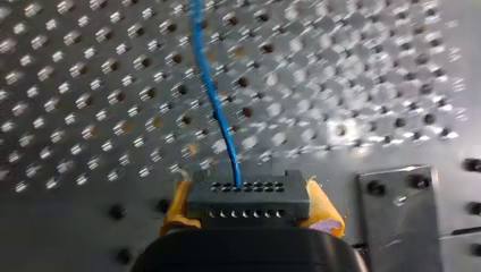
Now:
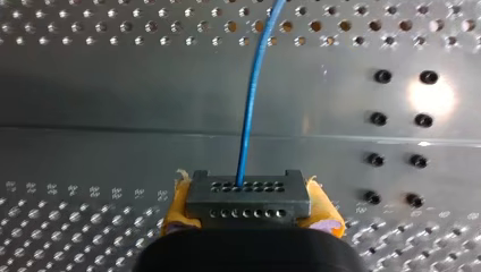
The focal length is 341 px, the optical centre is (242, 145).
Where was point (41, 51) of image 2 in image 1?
out of view
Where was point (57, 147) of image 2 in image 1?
out of view
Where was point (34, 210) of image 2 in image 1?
out of view
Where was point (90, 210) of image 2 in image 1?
out of view
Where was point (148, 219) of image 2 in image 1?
out of view
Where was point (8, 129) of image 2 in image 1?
out of view
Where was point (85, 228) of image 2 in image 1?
out of view
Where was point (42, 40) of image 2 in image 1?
out of view
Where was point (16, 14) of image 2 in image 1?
out of view
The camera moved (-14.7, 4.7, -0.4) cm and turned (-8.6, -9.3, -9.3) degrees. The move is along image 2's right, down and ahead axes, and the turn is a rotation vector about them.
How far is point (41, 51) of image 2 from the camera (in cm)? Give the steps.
In image 1: out of view, so can't triangulate
Depth by eye ~ 27.3 cm
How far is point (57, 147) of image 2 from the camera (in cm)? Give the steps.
In image 1: out of view, so can't triangulate
Depth by eye ~ 28.9 cm
